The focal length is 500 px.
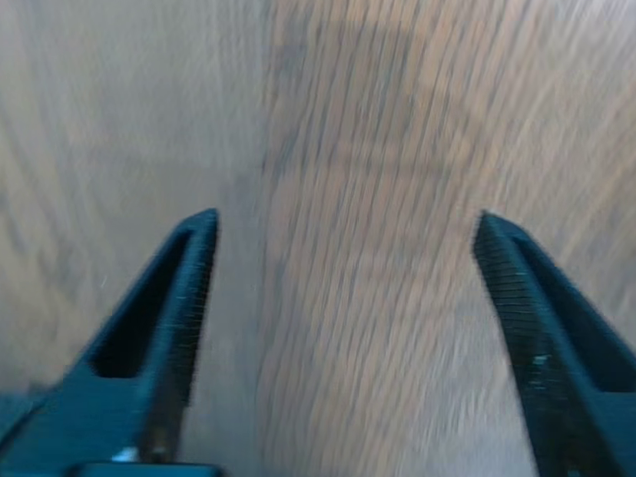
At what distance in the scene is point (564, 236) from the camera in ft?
0.860

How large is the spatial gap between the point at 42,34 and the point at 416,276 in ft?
0.814

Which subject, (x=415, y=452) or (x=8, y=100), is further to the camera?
(x=415, y=452)

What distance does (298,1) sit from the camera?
22.9 cm

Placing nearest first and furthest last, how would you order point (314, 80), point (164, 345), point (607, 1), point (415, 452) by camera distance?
point (164, 345) → point (607, 1) → point (314, 80) → point (415, 452)

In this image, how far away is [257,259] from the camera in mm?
316

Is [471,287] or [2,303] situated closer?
[471,287]

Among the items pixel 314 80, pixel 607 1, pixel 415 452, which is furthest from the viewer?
pixel 415 452

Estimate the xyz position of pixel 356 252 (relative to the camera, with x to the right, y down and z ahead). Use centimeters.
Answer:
(2.3, 0.8, 29.7)

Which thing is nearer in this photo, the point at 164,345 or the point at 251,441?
the point at 164,345

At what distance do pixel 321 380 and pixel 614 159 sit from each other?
239 millimetres

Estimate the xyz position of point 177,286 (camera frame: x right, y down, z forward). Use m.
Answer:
(-0.028, 0.009, 0.097)

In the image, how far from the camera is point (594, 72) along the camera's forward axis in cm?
21.7

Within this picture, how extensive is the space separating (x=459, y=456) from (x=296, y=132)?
282mm

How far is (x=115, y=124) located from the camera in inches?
11.21

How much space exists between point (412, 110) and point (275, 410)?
26.8cm

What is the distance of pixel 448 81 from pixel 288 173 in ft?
0.319

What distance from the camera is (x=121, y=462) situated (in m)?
0.062

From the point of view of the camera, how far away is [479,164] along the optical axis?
25.1cm

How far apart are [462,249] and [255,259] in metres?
0.128

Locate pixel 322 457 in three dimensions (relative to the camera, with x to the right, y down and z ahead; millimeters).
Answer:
(4, 189, 421)

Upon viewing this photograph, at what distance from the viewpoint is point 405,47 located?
23.0cm

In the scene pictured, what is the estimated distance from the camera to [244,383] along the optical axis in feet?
1.276
